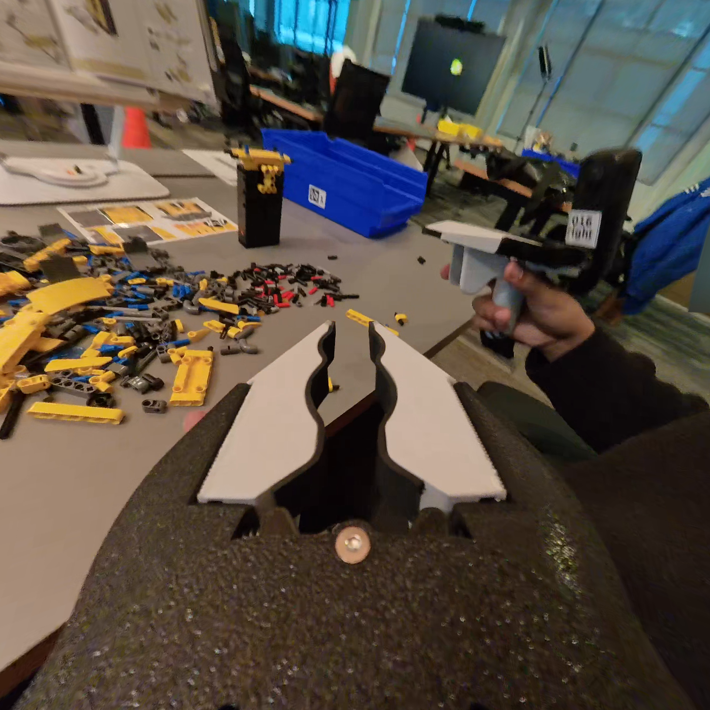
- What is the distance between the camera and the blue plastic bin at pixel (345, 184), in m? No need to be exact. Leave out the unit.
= 0.53
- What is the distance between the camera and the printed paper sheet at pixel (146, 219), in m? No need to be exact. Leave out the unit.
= 0.43
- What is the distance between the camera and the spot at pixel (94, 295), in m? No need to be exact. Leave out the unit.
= 0.28
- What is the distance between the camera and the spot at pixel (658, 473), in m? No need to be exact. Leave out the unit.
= 0.18
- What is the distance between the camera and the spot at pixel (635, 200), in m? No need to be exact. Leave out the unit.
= 4.57
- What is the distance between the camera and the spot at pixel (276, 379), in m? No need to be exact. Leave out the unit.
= 0.10
